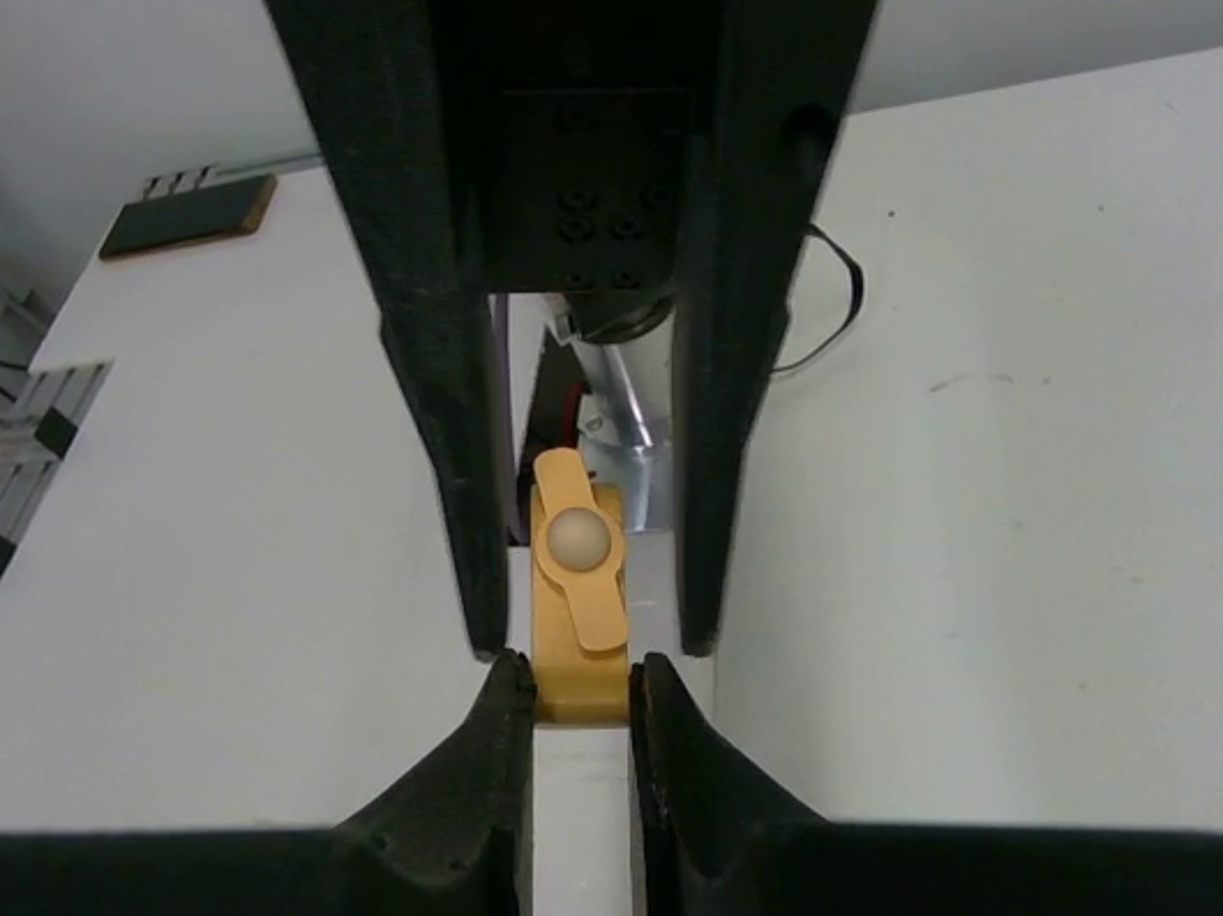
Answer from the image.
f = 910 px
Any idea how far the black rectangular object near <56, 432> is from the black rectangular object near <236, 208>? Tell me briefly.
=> Approximately 0.245 meters.
